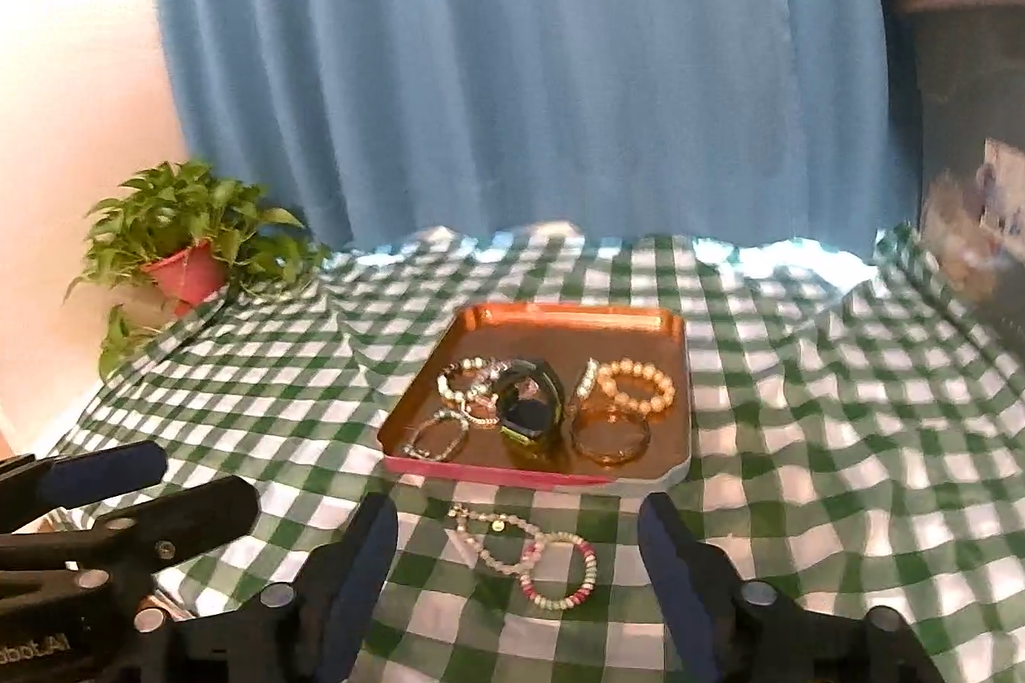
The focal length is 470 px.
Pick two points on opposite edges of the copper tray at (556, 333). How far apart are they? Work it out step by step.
True size ≈ 25.5 cm
Edges: (406, 390), (688, 402)
Apparent size = √((688 - 406)² + (402 - 390)²) = 282 px
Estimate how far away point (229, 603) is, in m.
0.265
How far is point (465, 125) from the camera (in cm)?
61.5
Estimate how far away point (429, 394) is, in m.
0.445
